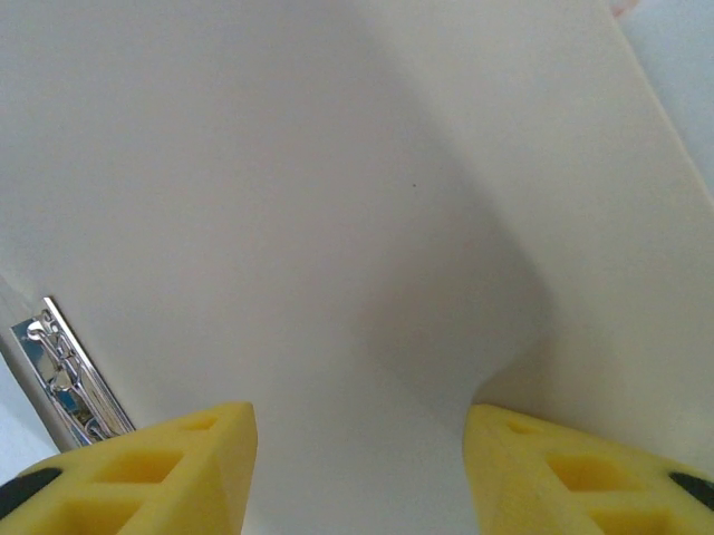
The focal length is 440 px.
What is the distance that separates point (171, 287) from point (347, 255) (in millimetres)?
69

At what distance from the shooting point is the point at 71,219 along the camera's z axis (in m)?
0.16

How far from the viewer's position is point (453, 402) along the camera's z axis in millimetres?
93

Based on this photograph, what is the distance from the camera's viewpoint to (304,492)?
132mm

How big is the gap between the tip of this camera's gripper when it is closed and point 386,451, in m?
0.02

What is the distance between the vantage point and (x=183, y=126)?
0.11 m

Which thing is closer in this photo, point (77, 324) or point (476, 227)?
point (476, 227)

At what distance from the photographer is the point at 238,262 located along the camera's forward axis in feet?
0.38

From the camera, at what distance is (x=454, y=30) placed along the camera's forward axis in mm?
71

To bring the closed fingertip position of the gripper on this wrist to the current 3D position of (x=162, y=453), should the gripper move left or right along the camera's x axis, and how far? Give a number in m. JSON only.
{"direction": "left", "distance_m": 0.033}

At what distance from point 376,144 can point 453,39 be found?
0.02m

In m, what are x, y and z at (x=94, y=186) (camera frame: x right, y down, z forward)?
(-0.085, -0.026, 0.142)

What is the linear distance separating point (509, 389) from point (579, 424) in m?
0.01

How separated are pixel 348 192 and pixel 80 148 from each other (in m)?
0.10

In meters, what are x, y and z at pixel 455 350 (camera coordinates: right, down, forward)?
(0.020, 0.017, 0.089)

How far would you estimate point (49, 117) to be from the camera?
0.472 ft

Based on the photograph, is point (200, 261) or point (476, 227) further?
point (200, 261)

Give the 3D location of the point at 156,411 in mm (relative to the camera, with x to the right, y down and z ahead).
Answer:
(-76, 55, 166)

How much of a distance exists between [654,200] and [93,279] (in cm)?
17.2

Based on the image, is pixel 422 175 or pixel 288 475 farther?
pixel 288 475

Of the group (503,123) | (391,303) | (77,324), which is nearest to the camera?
(503,123)

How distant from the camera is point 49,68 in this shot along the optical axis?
13.5cm

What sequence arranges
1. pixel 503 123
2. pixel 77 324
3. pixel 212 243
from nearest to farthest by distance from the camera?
pixel 503 123
pixel 212 243
pixel 77 324

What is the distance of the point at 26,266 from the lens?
0.19 m

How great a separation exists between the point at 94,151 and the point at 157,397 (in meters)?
0.09

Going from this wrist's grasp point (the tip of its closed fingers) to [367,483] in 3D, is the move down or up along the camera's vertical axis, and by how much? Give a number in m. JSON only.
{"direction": "down", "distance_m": 0.023}

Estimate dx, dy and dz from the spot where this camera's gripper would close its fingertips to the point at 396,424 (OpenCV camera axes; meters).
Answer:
(0.009, 0.003, 0.010)
